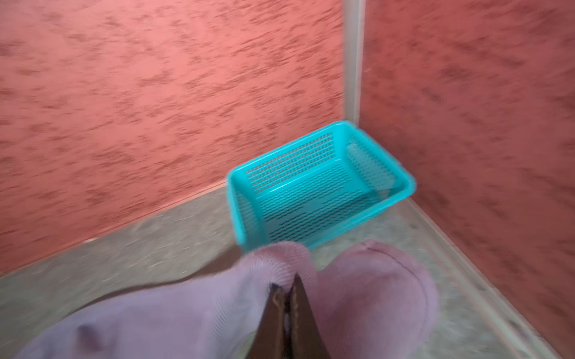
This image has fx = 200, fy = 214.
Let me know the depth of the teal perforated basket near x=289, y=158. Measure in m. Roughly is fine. Its depth is about 0.54 m.
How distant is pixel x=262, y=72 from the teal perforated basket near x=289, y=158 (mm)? I'd say 211 mm.
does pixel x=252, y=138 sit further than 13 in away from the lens Yes.
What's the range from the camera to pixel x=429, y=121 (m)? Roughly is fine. Pixel x=429, y=121 sits about 0.39 m away.
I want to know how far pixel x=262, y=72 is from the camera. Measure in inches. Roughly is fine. Roughly 19 in.
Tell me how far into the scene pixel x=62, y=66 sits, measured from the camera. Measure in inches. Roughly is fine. It's about 14 in away.
